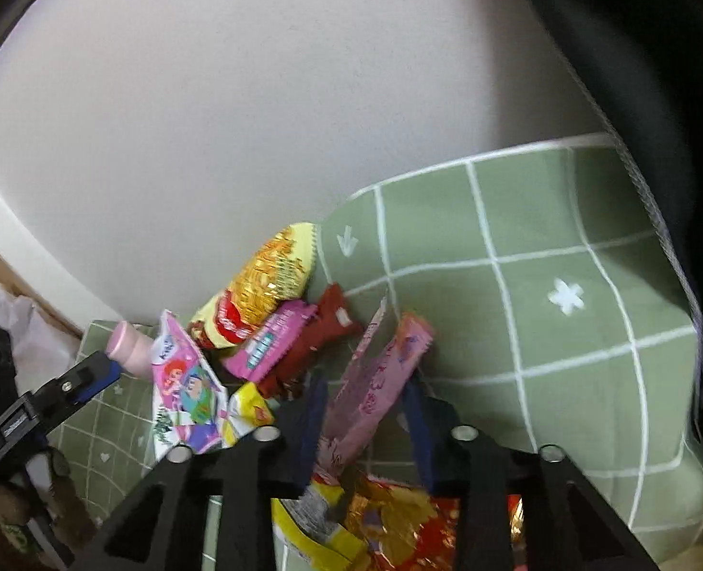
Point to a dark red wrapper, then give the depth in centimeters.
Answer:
[325, 327], 15.0 centimeters

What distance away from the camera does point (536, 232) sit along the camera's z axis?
0.350 ft

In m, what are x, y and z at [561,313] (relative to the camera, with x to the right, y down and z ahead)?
(0.077, 0.009, 0.088)

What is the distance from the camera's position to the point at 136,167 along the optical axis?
0.538 ft

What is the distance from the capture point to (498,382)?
96 mm

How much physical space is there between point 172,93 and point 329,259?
144mm

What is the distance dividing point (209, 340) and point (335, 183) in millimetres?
130

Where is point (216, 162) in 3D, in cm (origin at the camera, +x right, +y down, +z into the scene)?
(-8.7, -7.9, 16.5)

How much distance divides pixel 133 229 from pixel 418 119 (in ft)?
0.807

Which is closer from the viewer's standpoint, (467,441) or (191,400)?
(467,441)

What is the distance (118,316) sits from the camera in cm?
34.6

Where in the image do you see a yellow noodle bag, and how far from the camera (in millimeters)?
(272, 274), 162 millimeters

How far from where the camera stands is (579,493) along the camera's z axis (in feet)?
0.144

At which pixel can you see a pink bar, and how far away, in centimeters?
(272, 346), 15.9 centimeters

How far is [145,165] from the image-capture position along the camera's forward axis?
0.536 ft

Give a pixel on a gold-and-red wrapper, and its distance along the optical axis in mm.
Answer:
(402, 518), 98 mm

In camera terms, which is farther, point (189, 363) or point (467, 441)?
point (189, 363)

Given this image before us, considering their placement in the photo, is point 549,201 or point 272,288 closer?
point 549,201

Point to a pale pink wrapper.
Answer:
(377, 375)

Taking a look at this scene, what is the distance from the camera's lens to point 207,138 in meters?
0.151

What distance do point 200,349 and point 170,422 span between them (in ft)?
0.233

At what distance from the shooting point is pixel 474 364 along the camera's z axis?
103mm
